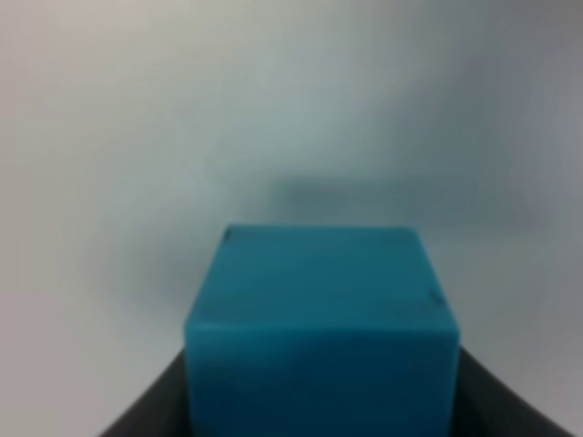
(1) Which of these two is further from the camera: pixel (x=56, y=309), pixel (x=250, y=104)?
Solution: Pixel (x=56, y=309) is further.
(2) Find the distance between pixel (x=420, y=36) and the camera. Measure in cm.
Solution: Maybe 13.4 cm.
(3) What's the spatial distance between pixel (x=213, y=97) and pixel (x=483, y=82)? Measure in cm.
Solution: 6.8 cm
